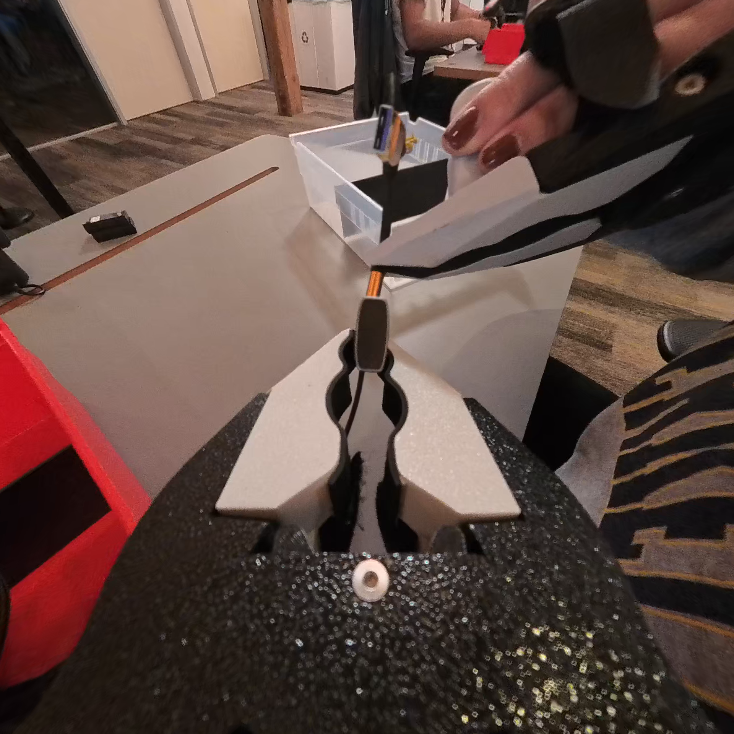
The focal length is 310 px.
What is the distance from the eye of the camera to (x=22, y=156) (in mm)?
1370

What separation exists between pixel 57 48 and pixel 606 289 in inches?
176.99

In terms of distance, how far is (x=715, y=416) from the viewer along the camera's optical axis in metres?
0.173

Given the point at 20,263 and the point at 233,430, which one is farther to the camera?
the point at 20,263

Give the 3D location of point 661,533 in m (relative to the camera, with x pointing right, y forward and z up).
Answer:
(0.153, 0.159, -0.086)

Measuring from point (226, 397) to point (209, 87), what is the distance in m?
4.903

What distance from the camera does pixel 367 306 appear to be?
0.397 feet

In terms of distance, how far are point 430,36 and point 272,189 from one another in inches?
65.76

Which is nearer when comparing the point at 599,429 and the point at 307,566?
the point at 307,566

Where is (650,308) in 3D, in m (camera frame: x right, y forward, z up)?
(1.256, 1.363, 0.258)

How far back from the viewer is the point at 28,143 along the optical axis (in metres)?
2.628

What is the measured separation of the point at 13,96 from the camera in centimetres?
247.3

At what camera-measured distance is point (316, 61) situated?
354.1 cm

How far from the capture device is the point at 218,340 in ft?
1.124

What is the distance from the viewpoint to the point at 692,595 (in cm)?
13.7

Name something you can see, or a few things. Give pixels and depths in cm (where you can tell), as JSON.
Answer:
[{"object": "dark grey hub", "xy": [371, 337], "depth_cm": 11.5}, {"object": "small black block", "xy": [109, 226], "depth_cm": 46.1}, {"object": "grey table", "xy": [179, 317], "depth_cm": 36.5}, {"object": "clear plastic bin", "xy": [325, 166]}, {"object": "orange plug", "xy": [374, 284], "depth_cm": 13.2}, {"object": "red box", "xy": [47, 476], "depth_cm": 24.5}]

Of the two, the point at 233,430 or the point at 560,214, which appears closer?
the point at 233,430

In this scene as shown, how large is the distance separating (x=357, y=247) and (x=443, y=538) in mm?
421
